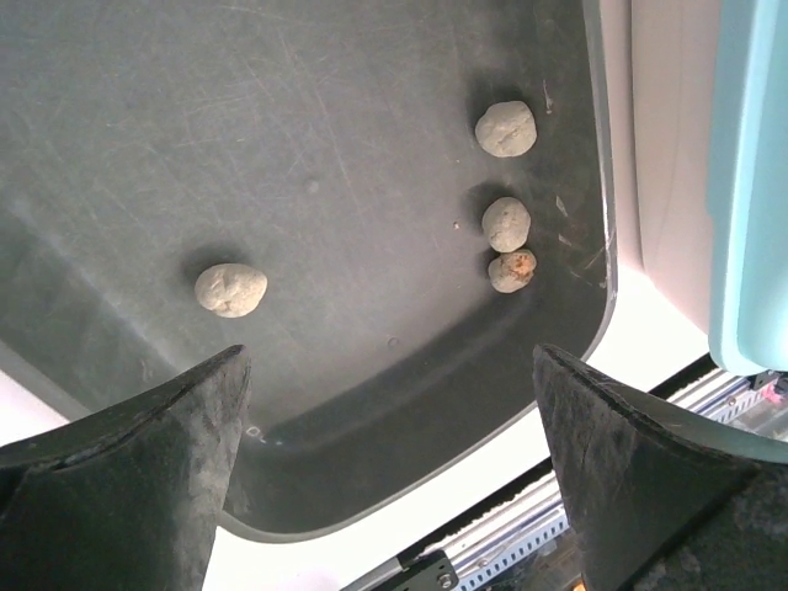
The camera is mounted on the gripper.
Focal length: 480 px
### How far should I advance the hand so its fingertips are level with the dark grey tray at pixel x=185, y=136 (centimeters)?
I'd say 10.4cm.

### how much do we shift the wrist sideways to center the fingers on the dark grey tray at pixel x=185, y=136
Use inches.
I'd say 3.5in left.

